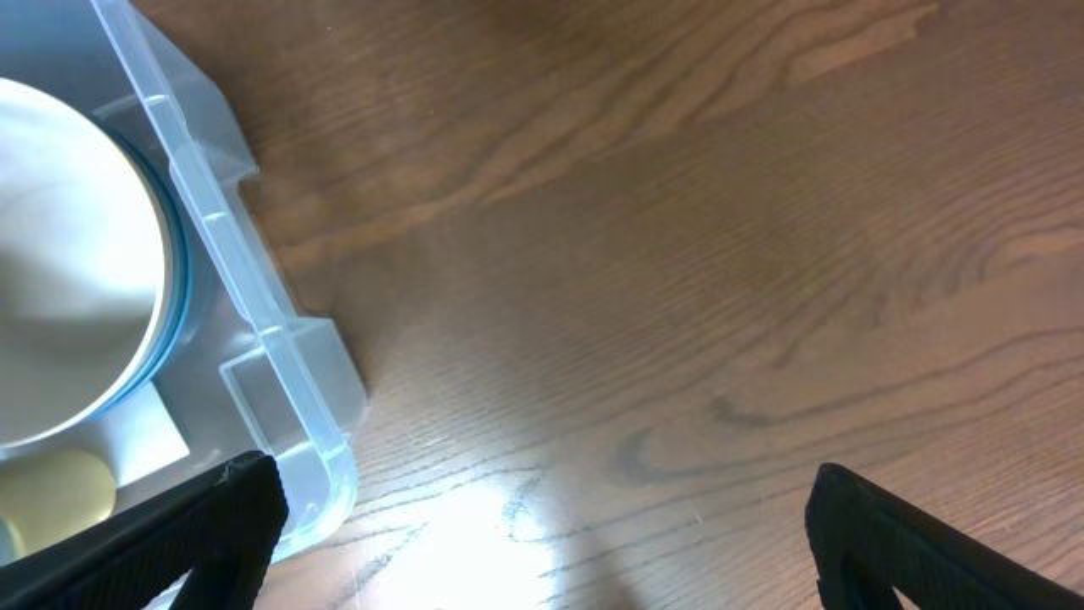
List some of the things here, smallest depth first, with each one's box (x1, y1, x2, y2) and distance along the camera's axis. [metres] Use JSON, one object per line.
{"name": "blue bowl", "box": [97, 122, 193, 413], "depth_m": 0.267}
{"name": "beige cup", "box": [0, 451, 115, 559], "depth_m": 0.292}
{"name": "white bowl", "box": [0, 80, 174, 447], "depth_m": 0.308}

